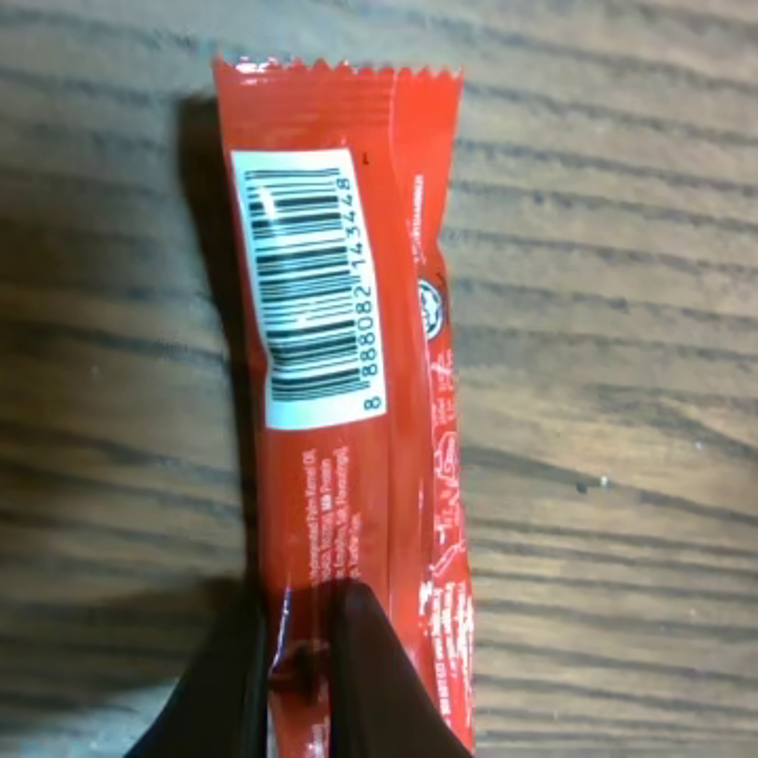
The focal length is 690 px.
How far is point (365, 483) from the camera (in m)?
0.09
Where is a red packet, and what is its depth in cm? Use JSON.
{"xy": [340, 133], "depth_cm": 8.2}
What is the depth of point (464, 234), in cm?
9.9
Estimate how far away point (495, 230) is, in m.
0.10
